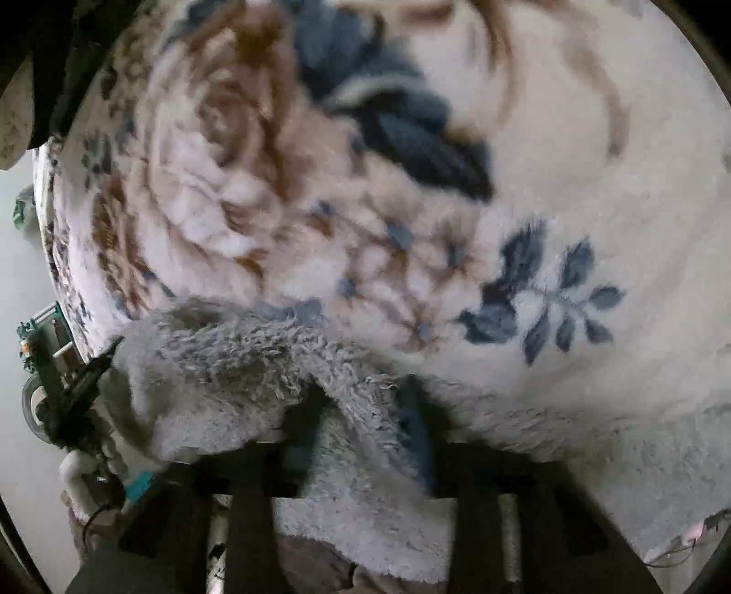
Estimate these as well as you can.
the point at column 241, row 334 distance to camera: 10.8cm
